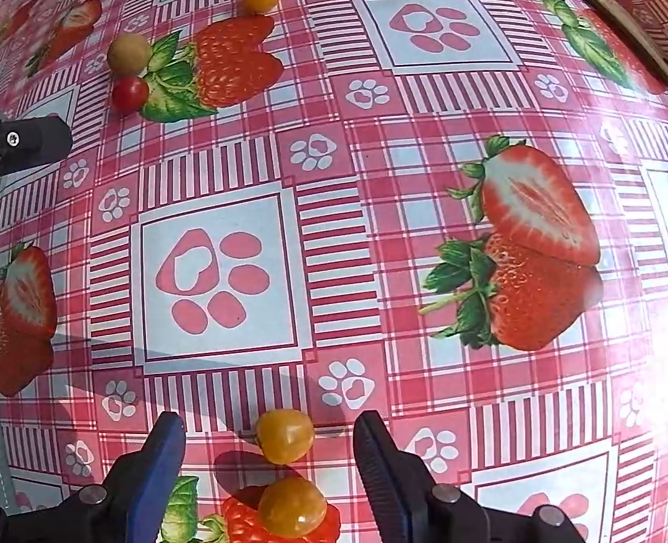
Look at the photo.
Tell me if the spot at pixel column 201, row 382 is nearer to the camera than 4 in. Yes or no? No
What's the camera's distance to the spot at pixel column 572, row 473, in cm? It's about 11.5 cm away.
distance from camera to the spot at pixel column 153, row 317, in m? It's about 0.144 m away.
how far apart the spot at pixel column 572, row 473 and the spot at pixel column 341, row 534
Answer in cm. Just about 9.7 cm.
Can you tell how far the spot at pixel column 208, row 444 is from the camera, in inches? The depth is 5.1 in.
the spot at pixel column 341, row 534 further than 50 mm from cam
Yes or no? Yes
